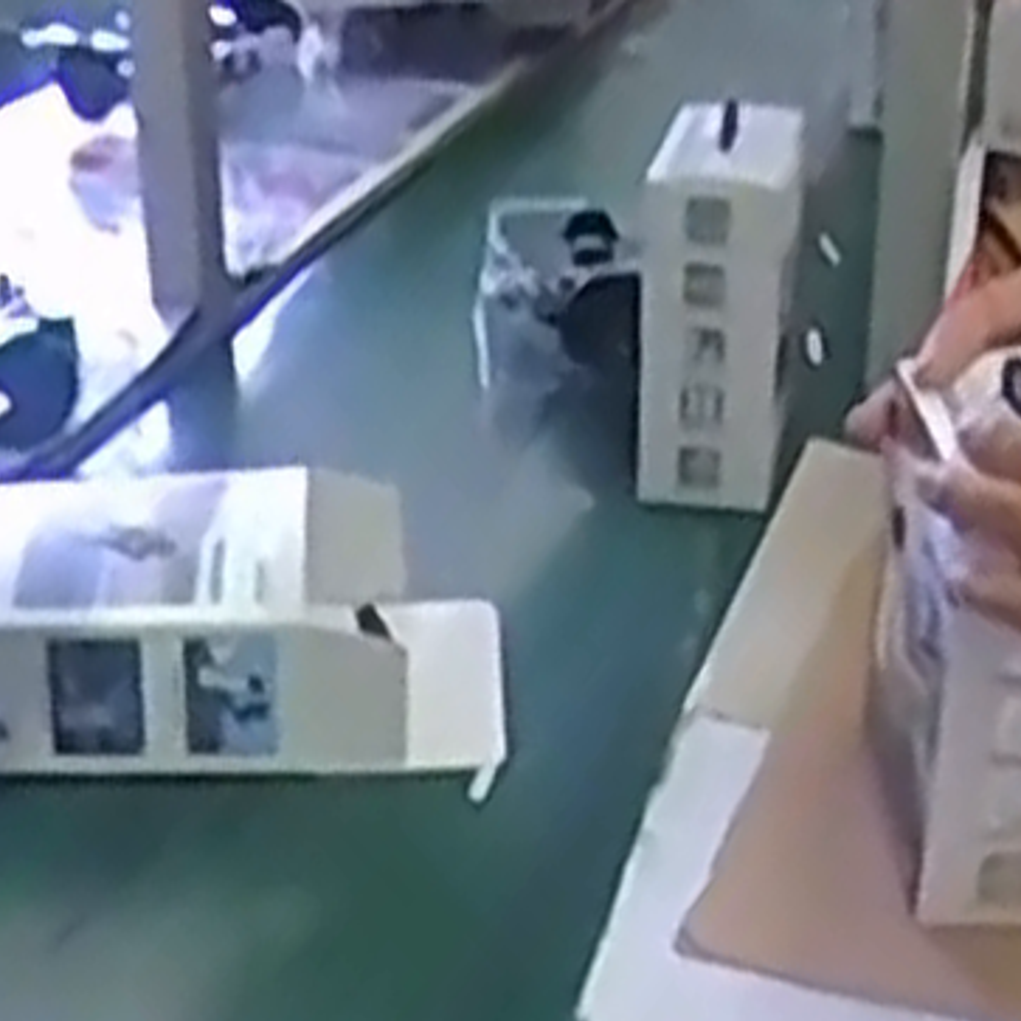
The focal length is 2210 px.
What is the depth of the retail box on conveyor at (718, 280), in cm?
114.7
